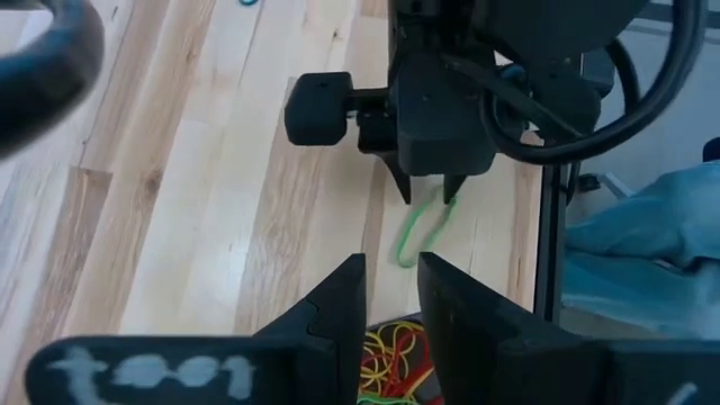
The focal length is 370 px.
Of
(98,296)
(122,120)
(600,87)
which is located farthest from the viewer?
(122,120)

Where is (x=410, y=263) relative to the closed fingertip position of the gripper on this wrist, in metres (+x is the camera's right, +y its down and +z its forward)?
(0.029, 0.027, 0.185)

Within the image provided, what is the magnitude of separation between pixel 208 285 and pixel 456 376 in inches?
10.17

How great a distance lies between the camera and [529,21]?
0.386 feet

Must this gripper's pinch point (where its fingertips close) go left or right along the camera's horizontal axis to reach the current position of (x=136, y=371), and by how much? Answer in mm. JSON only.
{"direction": "left", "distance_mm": 32}

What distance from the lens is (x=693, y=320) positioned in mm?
648

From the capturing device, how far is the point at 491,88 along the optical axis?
6.32 inches

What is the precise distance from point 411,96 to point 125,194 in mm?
267

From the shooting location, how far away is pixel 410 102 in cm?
17.1

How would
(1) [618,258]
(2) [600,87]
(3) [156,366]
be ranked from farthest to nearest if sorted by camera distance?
(1) [618,258] > (2) [600,87] > (3) [156,366]

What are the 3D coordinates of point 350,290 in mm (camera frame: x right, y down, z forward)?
(-3, 18, 79)

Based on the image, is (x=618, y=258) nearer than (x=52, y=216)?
No

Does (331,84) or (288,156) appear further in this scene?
(288,156)

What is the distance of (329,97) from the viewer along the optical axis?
22.7cm

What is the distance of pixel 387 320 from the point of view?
0.285 meters

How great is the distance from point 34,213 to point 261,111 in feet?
0.689

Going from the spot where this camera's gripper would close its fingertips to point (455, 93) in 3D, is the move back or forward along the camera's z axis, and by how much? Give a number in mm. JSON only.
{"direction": "forward", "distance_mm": 60}

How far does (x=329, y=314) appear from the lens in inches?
2.68

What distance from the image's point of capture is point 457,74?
0.565ft

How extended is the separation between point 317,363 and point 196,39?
377 millimetres

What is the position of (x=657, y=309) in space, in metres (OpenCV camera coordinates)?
(0.566, 0.198, 0.690)

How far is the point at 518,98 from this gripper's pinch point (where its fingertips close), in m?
0.100

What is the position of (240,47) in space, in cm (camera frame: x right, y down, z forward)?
(-11.4, -14.8, 33.8)

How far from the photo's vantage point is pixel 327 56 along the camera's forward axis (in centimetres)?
33.5

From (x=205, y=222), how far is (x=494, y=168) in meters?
0.248

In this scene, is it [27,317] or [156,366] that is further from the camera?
[27,317]

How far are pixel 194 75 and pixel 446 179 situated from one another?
246 mm
